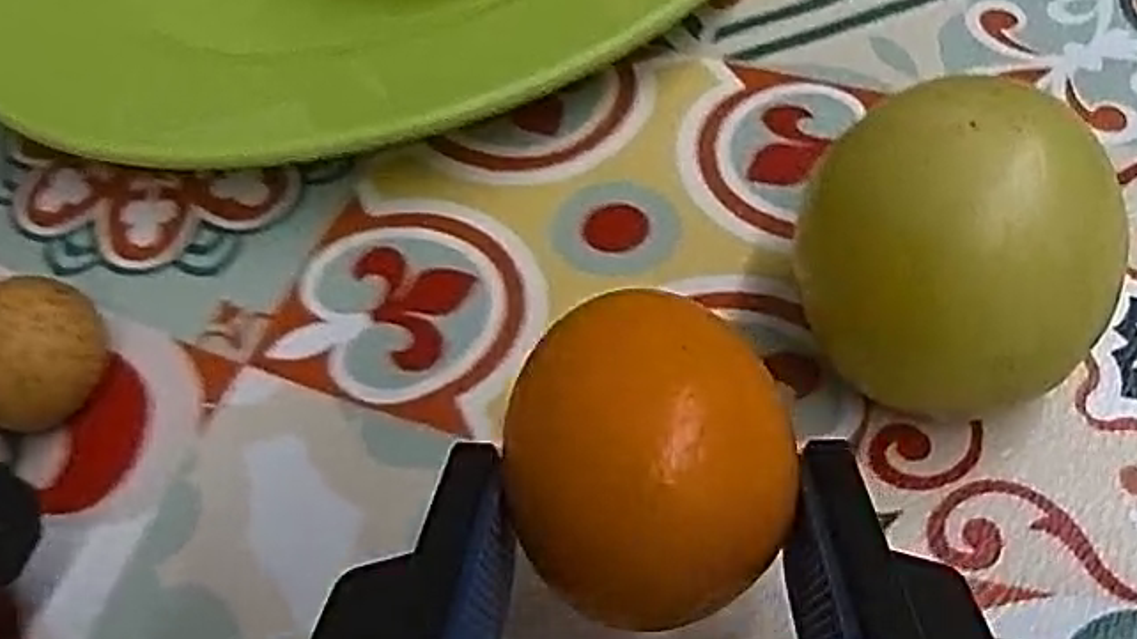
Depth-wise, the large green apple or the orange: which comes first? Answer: orange
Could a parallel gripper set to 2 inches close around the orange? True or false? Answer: true
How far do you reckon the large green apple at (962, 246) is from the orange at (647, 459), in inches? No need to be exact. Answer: 2
